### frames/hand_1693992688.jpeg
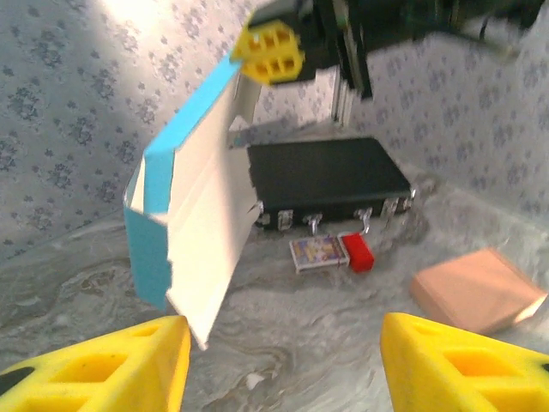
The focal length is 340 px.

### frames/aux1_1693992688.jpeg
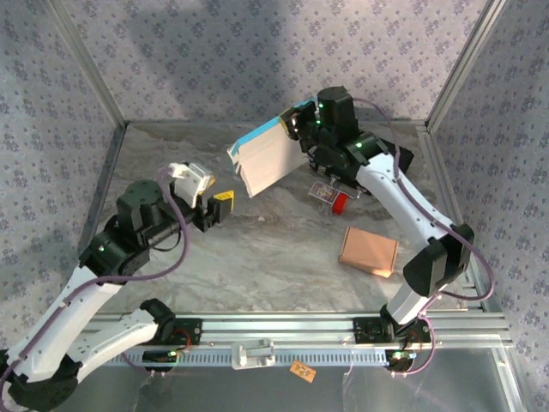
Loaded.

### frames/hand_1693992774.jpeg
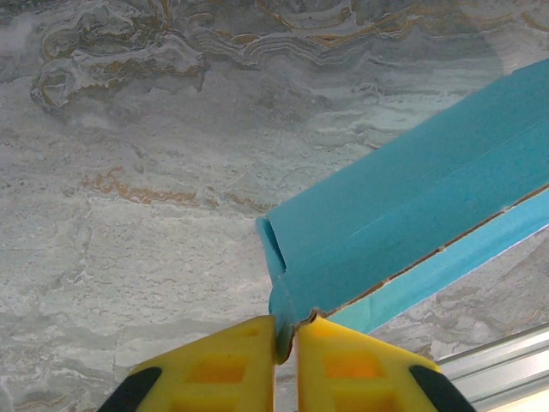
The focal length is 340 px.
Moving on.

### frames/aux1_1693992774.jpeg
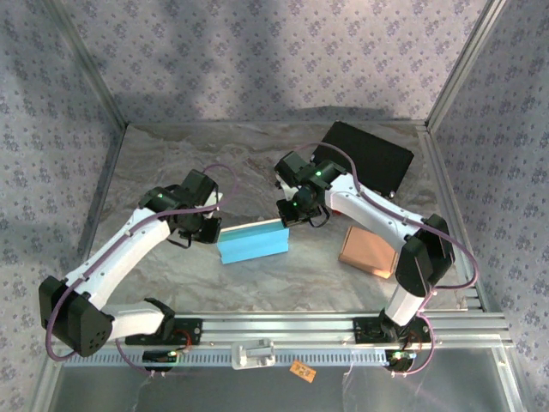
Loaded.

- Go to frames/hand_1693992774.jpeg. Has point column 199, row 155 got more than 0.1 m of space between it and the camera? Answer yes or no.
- yes
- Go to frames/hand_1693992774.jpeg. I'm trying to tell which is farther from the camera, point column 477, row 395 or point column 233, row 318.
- point column 477, row 395
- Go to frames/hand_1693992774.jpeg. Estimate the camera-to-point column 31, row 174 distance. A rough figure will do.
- roughly 0.21 m
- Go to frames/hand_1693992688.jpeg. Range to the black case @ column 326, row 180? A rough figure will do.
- roughly 0.63 m
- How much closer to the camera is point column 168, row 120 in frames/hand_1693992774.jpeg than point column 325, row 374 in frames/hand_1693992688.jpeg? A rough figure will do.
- 0.22 m
